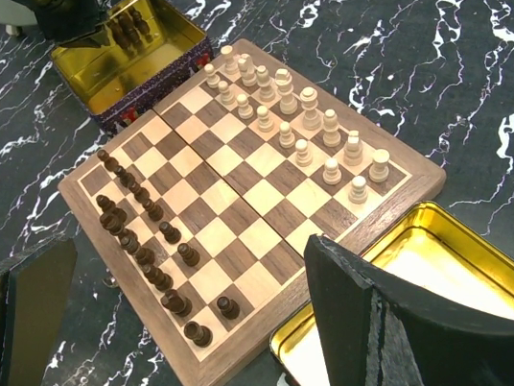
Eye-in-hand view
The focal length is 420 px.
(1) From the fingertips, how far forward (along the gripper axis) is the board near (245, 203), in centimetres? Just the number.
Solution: 16.6
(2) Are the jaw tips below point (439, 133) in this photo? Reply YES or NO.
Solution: YES
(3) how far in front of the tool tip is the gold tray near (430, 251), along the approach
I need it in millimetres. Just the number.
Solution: 101
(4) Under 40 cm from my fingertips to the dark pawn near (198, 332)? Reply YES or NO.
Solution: YES
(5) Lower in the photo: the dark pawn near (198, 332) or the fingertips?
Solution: the dark pawn near (198, 332)
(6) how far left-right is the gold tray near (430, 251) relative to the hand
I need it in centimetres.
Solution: right 19.4
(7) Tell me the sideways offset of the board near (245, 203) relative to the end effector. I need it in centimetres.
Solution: right 4.5
